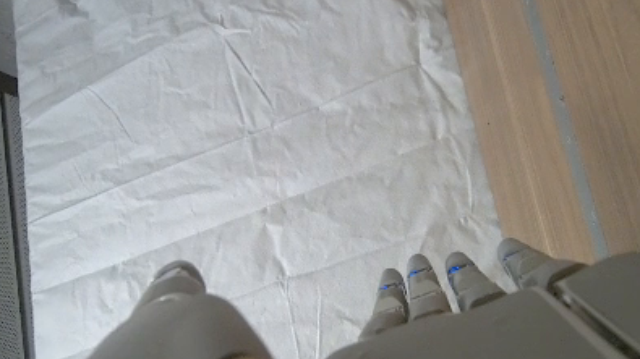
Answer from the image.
From where this photo was taken, how far away is the spot at pixel 580,91? 9 inches
Which has the larger depth value, the spot at pixel 503,94 or the spot at pixel 185,230? the spot at pixel 185,230
What's the z-distance of the spot at pixel 88,91 from the camera? 29 inches
Is the spot at pixel 125,60 nearer to the camera than the spot at pixel 313,353, or the other way round? the spot at pixel 313,353
I'd like the distance from the camera to the spot at pixel 358,172. 22 inches
how far between the spot at pixel 185,230 and the spot at pixel 125,60 13 inches
